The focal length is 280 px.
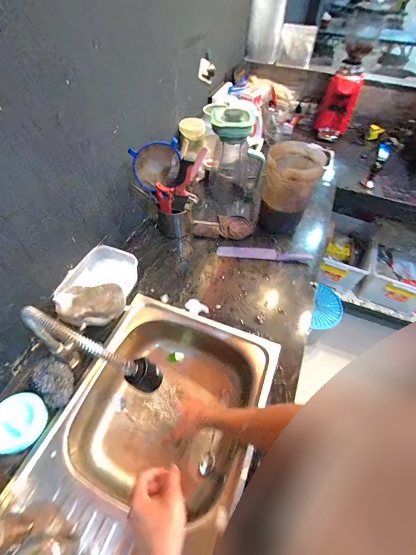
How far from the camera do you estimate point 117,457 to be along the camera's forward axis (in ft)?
2.043

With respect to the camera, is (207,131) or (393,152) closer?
(207,131)

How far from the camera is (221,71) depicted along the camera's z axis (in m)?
1.198

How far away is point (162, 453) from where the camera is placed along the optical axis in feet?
2.128

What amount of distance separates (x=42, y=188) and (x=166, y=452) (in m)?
0.644

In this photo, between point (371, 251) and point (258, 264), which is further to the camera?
point (371, 251)

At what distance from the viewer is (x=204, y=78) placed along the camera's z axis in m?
1.041

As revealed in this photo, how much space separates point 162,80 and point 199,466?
3.473 ft

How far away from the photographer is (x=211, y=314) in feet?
2.411

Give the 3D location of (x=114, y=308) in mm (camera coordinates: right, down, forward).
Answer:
(-208, 68, 615)

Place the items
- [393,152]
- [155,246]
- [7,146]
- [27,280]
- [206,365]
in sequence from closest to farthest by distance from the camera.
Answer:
[7,146] → [27,280] → [206,365] → [155,246] → [393,152]

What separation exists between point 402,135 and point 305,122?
47.3 cm

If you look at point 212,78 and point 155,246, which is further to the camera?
point 212,78

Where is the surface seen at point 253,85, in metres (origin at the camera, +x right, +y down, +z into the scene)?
(0.220, -0.930, 1.337)

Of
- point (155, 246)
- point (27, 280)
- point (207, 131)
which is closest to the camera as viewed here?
point (27, 280)

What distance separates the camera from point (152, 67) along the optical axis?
2.625 feet

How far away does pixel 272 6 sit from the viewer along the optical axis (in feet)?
3.875

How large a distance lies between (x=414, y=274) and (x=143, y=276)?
4.713ft

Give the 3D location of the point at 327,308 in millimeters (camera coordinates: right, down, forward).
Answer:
(651, 169, 1495)

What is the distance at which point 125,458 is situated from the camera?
0.626 meters

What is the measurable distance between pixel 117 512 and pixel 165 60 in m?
1.098

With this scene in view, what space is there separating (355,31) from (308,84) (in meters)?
0.875

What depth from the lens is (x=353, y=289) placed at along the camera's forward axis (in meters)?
1.572
